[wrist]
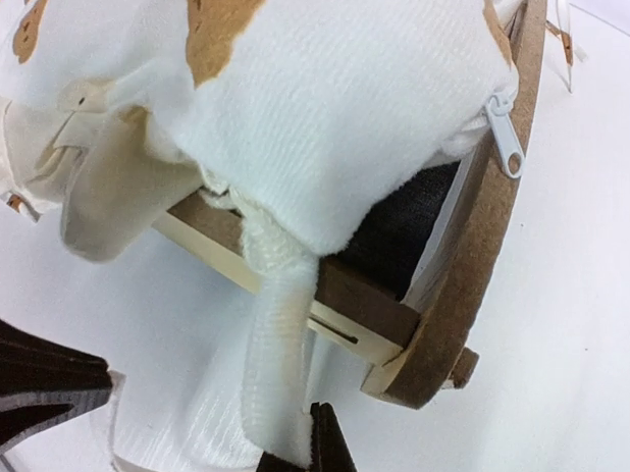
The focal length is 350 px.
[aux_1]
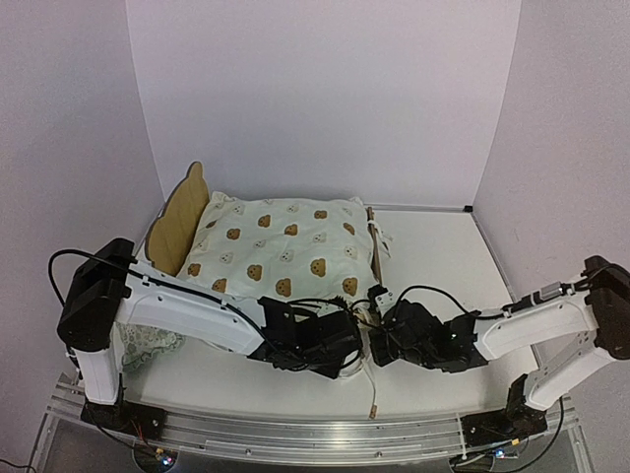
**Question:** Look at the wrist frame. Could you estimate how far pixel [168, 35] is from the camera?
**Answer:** Measured from the camera, pixel [168, 35] is 76 mm away.

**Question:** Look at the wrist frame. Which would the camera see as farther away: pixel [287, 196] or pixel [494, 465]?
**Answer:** When pixel [287, 196] and pixel [494, 465] are compared by camera distance, the farther is pixel [494, 465].

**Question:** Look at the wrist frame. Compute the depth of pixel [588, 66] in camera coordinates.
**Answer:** The z-distance from the camera to pixel [588, 66] is 254 mm.

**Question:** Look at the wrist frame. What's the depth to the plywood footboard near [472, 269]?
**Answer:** Looking through the camera, the plywood footboard near [472, 269] is about 69 mm away.

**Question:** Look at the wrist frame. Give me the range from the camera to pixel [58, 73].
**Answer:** The range from the camera to pixel [58, 73] is 85 mm.

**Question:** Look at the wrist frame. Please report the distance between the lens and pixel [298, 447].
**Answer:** In camera coordinates, pixel [298, 447] has a depth of 65 mm.

